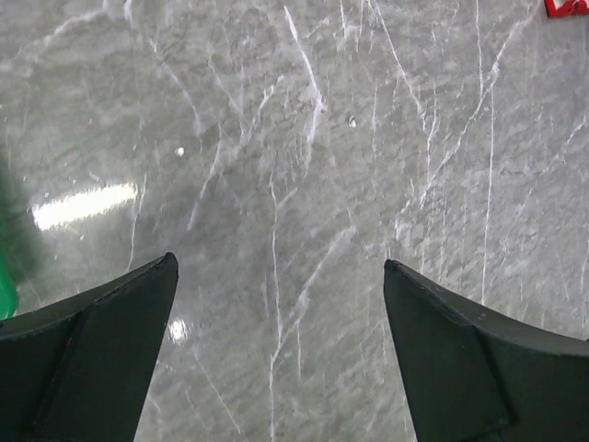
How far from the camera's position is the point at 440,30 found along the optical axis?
41.8 cm

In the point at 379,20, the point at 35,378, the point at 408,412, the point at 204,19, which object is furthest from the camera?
the point at 408,412

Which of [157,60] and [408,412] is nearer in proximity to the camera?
[157,60]

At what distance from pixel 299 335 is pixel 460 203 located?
0.831 ft

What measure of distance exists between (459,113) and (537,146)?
0.493 ft

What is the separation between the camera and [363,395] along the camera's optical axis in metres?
0.39

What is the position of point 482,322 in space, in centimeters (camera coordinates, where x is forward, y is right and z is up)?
(8.4, 4.5, -2.3)

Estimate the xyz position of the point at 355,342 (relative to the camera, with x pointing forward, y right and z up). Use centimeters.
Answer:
(38.4, 6.7, -12.7)

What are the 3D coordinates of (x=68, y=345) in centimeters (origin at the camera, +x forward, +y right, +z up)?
(7.9, -5.0, -2.7)

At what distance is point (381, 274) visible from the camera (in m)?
0.39

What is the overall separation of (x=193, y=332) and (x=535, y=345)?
29.1cm

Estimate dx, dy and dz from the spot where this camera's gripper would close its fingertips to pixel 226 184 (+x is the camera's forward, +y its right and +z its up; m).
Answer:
(0.174, -0.054, 0.052)

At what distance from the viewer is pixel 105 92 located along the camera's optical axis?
28.2 cm

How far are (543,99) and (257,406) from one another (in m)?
0.54

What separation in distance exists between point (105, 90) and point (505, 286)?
1.672 feet

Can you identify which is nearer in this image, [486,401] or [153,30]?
[486,401]

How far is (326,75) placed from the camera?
0.36 meters

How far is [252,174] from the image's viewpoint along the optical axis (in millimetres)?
333

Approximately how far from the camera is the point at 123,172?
0.950 ft

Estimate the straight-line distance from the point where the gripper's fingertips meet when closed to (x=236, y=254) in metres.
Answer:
0.19

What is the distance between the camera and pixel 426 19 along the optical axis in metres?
0.41

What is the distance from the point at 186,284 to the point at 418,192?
27.0 centimetres

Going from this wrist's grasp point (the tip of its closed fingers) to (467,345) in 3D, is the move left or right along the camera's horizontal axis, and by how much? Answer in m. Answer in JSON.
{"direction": "right", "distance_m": 0.044}

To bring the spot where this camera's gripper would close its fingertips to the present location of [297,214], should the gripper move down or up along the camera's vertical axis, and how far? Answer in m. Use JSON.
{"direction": "up", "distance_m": 0.027}

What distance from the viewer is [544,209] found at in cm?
50.4

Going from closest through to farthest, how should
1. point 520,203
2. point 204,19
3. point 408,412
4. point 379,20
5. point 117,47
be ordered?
1. point 117,47
2. point 204,19
3. point 379,20
4. point 408,412
5. point 520,203

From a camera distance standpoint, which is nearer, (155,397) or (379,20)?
(155,397)
